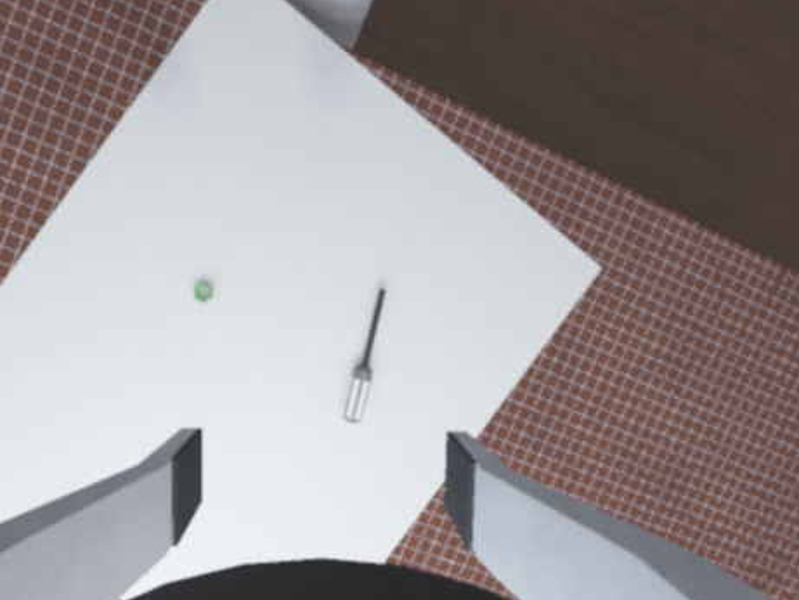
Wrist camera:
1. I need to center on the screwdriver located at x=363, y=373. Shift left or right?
right
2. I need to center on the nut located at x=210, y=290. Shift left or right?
left
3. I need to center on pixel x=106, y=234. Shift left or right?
left
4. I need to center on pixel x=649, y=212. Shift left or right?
right
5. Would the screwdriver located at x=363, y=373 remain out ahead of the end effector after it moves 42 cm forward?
No
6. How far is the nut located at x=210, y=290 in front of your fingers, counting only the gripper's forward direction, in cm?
23.0
